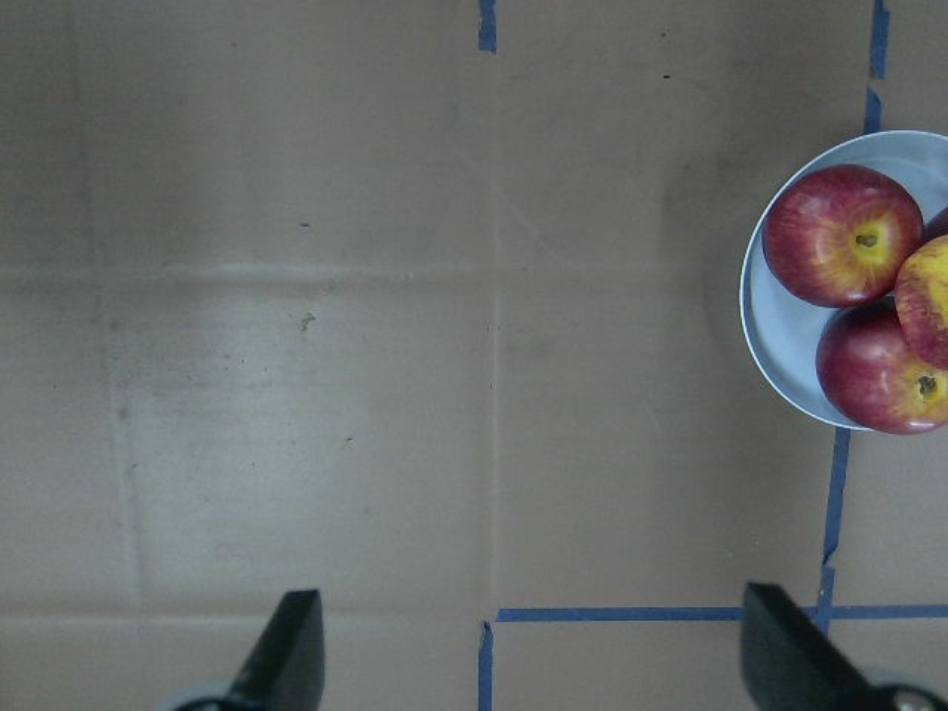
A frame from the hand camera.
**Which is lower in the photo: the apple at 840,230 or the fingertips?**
the fingertips

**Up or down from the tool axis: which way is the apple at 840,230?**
up

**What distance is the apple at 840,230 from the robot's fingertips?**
29.6 cm

